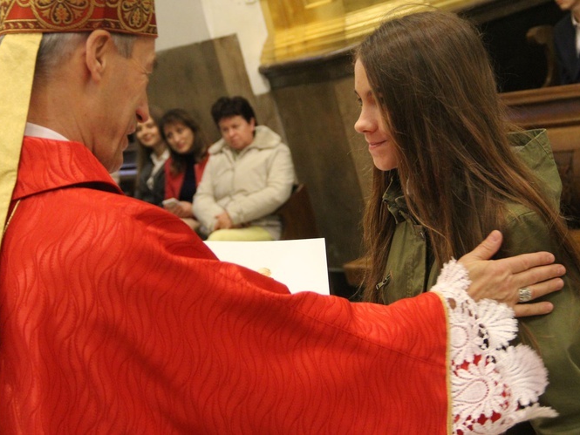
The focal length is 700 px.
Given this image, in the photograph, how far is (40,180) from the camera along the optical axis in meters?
1.19

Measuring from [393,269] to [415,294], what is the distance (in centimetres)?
10

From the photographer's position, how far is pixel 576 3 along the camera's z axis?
133 inches

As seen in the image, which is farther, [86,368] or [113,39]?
[113,39]

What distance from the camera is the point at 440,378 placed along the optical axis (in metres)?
1.26

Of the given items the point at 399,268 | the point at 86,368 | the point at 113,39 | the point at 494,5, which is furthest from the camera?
the point at 494,5

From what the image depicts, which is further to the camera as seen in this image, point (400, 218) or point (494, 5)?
point (494, 5)

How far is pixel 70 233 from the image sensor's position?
3.69 feet

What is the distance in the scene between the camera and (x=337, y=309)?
1.24 m

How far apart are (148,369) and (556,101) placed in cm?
218

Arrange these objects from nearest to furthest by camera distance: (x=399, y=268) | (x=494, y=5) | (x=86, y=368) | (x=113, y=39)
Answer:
(x=86, y=368) < (x=113, y=39) < (x=399, y=268) < (x=494, y=5)

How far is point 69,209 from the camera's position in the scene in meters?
1.15

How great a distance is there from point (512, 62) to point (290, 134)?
1.45m

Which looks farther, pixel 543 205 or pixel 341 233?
pixel 341 233

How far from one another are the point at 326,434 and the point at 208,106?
4048 mm

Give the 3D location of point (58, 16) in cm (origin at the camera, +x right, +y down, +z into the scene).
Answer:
(-41, -36, 125)

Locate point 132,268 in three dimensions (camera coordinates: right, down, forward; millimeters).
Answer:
(-251, 82, 1112)

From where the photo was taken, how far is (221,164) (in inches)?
170

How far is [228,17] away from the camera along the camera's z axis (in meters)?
4.68

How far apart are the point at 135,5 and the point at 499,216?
0.81m

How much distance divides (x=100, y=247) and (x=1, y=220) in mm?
176

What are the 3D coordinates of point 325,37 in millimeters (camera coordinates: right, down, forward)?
(213, -1075, 4184)

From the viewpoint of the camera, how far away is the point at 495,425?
1.22 m
